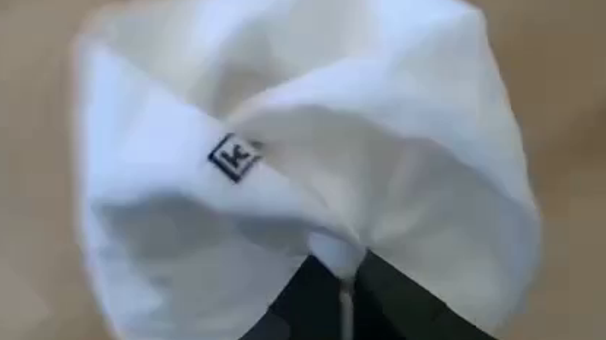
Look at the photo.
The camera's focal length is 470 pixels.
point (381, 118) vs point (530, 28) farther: point (530, 28)
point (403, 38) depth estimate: 5 in
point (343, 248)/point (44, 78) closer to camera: point (343, 248)
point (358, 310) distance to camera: 3 in
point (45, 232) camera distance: 6 in
